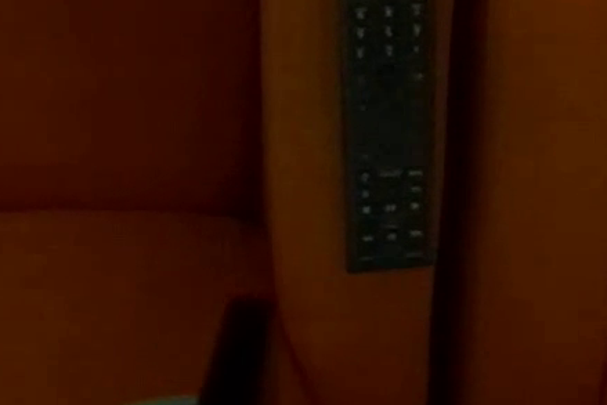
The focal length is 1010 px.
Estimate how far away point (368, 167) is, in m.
0.52
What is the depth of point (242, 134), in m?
0.71
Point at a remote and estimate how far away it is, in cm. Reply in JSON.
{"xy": [390, 107], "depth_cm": 50.2}
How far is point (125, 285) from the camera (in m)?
0.60
